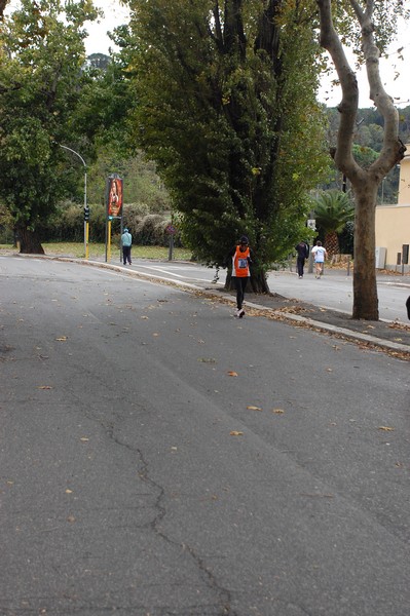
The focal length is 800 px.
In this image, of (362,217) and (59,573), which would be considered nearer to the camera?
(59,573)

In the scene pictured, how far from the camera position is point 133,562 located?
387 cm

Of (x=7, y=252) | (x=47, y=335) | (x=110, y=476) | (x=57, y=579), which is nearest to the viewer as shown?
(x=57, y=579)

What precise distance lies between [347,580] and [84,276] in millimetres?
27432

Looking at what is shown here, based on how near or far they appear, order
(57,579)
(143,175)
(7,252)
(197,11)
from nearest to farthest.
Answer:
(57,579) < (197,11) < (7,252) < (143,175)

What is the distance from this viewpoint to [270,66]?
21297 mm

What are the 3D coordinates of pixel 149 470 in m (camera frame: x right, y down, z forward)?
(-0.38, 1.10, 5.41)

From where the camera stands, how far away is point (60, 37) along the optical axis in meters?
46.4

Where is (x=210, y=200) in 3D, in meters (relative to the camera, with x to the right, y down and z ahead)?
(0.14, -3.01, 22.44)

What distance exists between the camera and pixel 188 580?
145 inches

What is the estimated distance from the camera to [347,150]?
52.6 ft

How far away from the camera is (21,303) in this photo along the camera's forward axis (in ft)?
57.6

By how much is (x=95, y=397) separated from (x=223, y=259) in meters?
16.3

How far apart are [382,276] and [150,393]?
37196mm

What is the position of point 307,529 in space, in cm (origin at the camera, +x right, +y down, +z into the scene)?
(57, 122, 441)

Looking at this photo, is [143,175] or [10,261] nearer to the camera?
[10,261]

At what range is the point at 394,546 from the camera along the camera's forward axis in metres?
4.20

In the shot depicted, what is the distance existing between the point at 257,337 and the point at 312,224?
31.3m

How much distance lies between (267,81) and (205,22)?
2328 mm

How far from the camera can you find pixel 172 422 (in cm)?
684

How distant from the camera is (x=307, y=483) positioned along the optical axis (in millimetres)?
5266

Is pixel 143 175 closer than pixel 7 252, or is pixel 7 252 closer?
pixel 7 252

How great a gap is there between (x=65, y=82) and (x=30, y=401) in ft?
149
